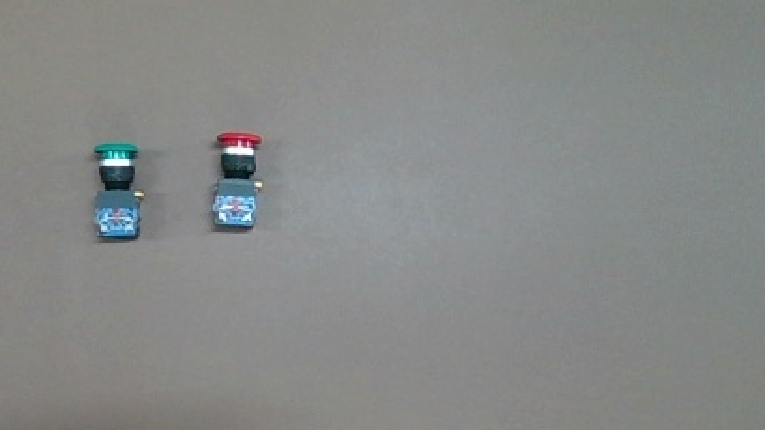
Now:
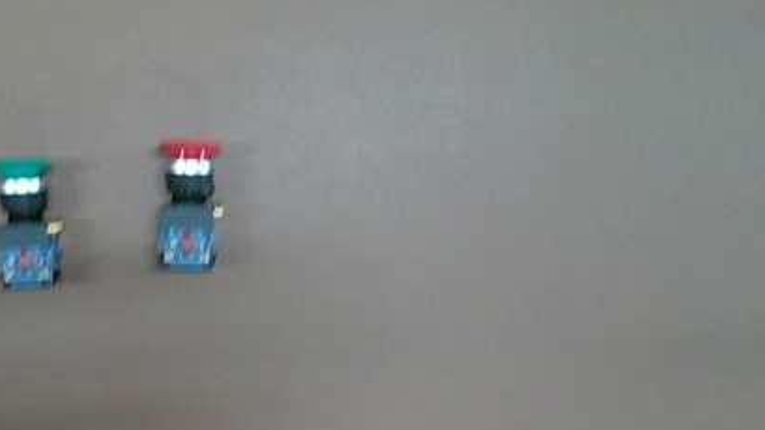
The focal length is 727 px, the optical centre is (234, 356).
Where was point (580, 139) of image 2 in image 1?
[529, 138]
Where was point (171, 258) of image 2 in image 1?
[223, 219]
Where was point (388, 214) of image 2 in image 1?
[386, 191]
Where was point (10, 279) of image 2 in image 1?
[104, 231]
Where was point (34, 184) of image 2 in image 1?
[125, 160]
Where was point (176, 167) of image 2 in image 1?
[229, 149]
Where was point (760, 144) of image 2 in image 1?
[664, 144]
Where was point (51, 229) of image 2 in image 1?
[136, 194]
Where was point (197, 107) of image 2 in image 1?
[246, 111]
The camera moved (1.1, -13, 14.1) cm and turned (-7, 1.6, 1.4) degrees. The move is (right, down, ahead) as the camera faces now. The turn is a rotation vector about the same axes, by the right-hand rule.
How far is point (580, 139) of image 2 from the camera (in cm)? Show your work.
In image 1: (529, 138)
Lens distortion: small
Corrected for the turn = (529, 138) rotated by (7, -1.6, -1.4) degrees = (512, 33)
Disparity in y = 33 - 139 = -106 px
Pixels from centre = 33 - 356 = -323 px
Depth = (focal length * move down - pixels from centre * move ahead) / disparity = (727 * (-13) - (-323) * 14.1) / (-106) = (-9451 - (-4554.3)) / (-106) = -4896.7 / (-106) = 46.2 cm
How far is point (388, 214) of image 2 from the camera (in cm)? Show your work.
In image 1: (386, 191)
Lens distortion: small
Corrected for the turn = (386, 191) rotated by (7, -1.6, -1.4) degrees = (365, 92)
Disparity in y = 92 - 214 = -122 px
Pixels from centre = 92 - 356 = -264 px
Depth = (focal length * move down - pixels from centre * move ahead) / disparity = (727 * (-13) - (-264) * 14.1) / (-122) = (-9451 - (-3722.4)) / (-122) = -5728.6 / (-122) = 47.0 cm
